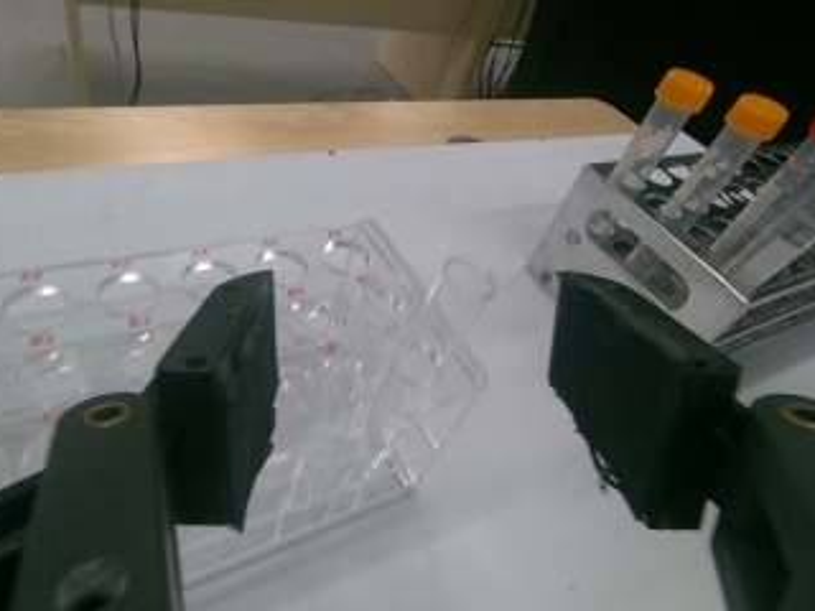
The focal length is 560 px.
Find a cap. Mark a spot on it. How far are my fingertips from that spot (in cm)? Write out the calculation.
Where the fingertips would meet: pixel (407, 315), depth: about 11.2 cm
Cap: pixel (683, 90), depth: about 24.1 cm
Ahead = object depth - fingertip depth = 24.1 - 11.2 = 12.9 cm
Right of the fingertips: about 13.3 cm
Down from the fingertips: about -9.6 cm
Distance = sqrt(ahead^2 + right^2 + down^2) = sqrt(12.9^2 + 13.3^2 + (-9.6)^2) = 20.9 cm
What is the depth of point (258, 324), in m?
0.092
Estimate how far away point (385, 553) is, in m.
0.197
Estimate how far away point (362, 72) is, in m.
2.177
